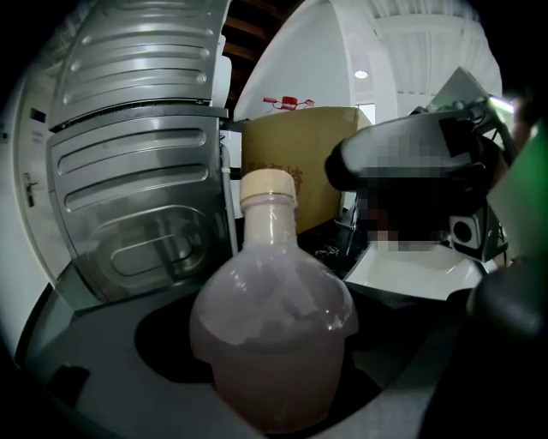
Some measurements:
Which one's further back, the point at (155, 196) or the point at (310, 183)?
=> point at (310, 183)
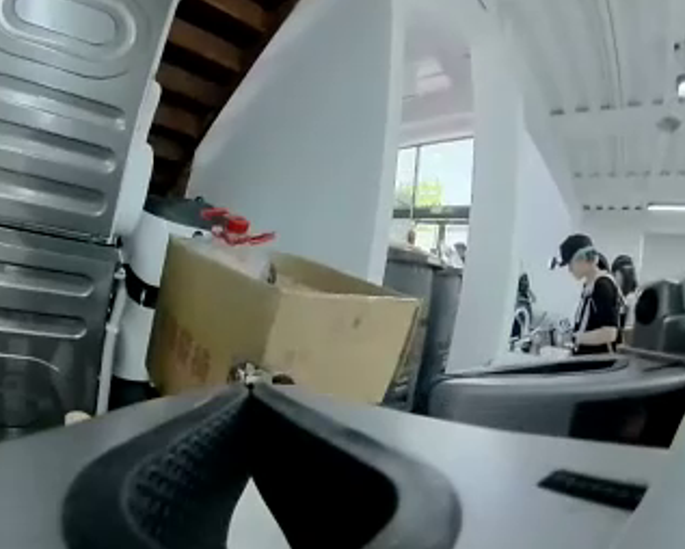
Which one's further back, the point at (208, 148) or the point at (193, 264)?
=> point at (208, 148)
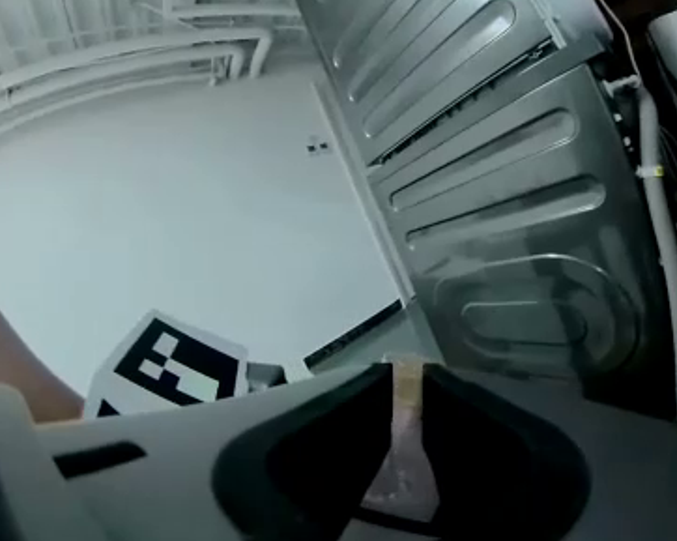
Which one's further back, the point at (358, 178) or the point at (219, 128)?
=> point at (358, 178)
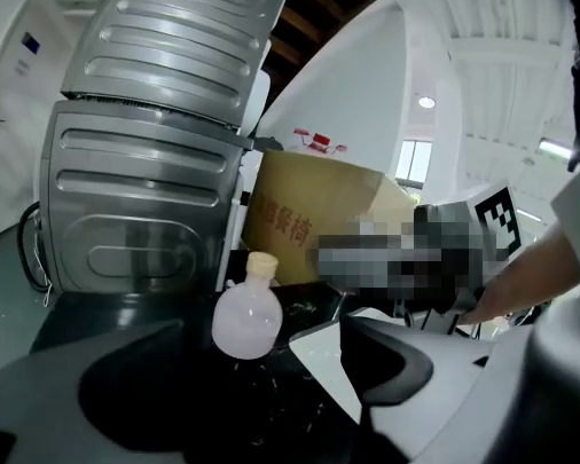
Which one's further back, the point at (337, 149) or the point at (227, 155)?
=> point at (337, 149)
